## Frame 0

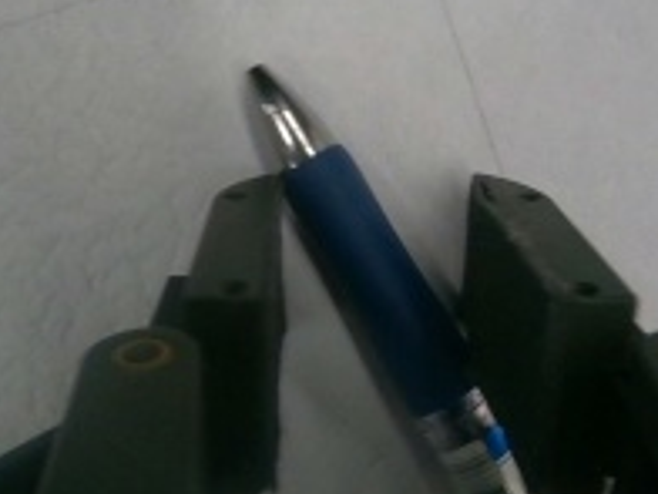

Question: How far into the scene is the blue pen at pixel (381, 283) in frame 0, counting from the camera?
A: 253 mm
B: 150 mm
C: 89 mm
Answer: C: 89 mm

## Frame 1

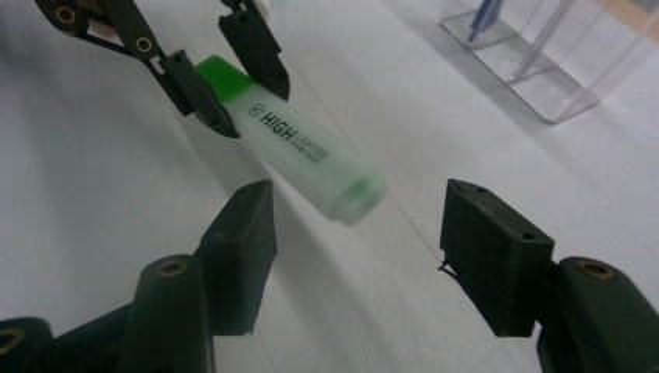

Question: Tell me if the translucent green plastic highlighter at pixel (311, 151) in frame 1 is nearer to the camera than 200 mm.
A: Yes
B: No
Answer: A: Yes

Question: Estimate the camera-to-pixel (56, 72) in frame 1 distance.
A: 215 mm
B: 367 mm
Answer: A: 215 mm

